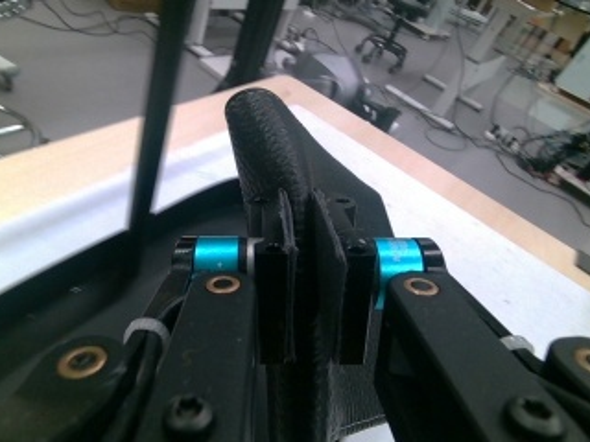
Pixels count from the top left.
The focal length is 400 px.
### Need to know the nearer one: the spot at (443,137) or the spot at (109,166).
the spot at (109,166)

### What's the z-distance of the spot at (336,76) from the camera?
1.75 m

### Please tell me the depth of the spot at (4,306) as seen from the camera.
0.17 m

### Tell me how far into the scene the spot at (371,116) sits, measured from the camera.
1.80 m

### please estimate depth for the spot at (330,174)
0.16 m

